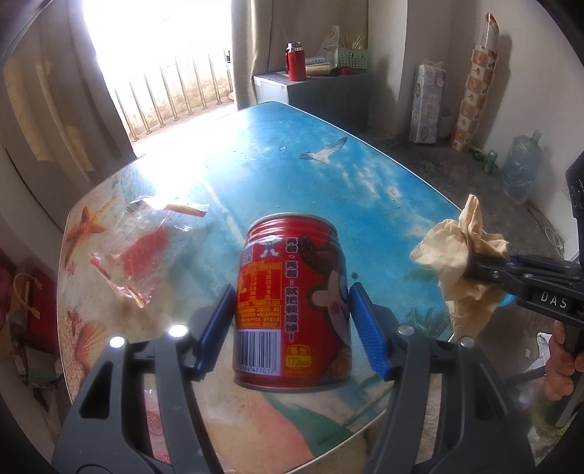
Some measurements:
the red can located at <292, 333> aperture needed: 5.4 centimetres
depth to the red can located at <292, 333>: 8.8 centimetres
